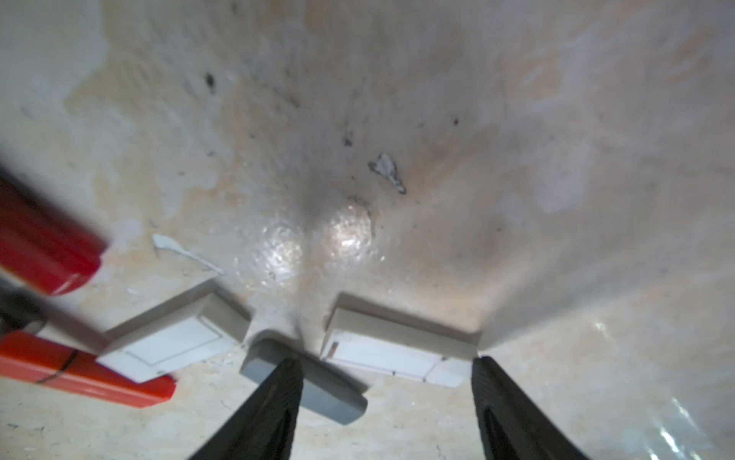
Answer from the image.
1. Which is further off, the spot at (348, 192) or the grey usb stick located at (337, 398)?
the grey usb stick located at (337, 398)
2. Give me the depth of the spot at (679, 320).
about 8.8 cm
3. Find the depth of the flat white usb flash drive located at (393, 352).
about 9.0 cm
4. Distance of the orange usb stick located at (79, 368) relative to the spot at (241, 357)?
about 5.3 cm
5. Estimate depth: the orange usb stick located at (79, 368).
about 9.2 cm
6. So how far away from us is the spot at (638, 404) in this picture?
about 11.9 cm
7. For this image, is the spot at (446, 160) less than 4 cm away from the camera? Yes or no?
no
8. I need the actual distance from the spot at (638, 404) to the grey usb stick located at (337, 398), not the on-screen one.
about 13.9 cm
